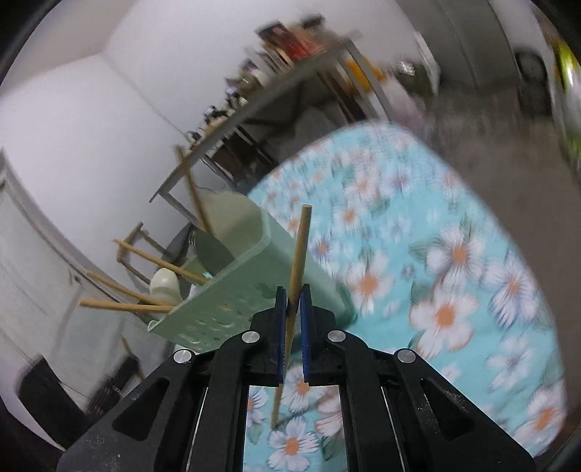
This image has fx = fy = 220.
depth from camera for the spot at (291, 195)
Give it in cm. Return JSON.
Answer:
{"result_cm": 46.6}
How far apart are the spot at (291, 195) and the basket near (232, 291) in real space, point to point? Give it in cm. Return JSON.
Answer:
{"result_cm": 32.4}
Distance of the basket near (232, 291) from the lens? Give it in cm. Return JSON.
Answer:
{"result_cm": 17.3}
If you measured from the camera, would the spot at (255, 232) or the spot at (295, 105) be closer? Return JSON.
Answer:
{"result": "spot at (255, 232)"}
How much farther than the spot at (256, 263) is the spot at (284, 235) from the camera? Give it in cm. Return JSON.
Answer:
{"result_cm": 3.6}
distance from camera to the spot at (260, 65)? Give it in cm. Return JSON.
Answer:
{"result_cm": 95.0}
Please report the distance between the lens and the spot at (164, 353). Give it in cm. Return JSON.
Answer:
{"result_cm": 130.7}
